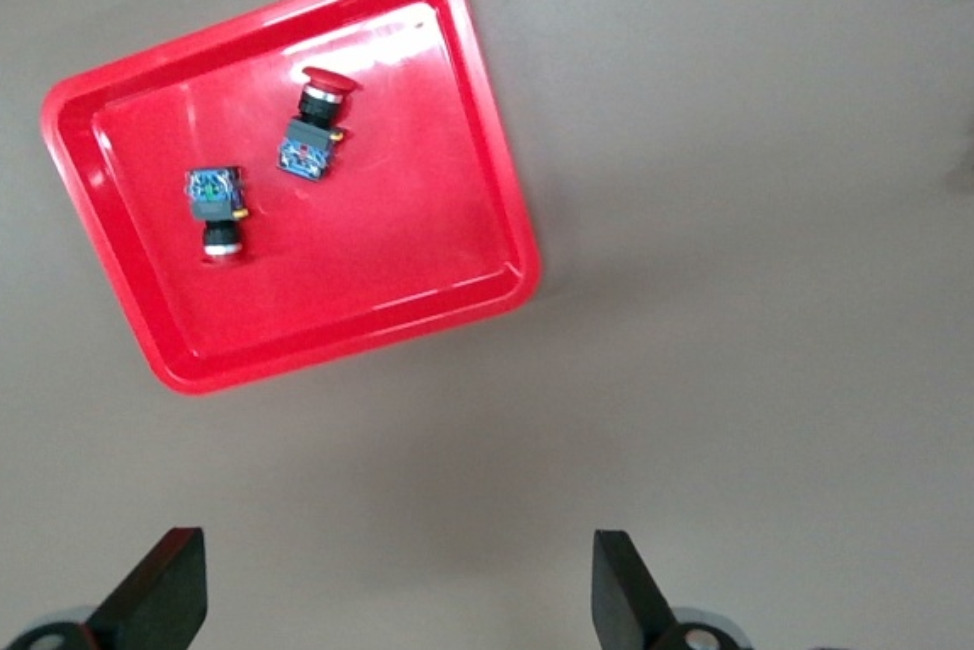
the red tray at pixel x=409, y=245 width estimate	329mm
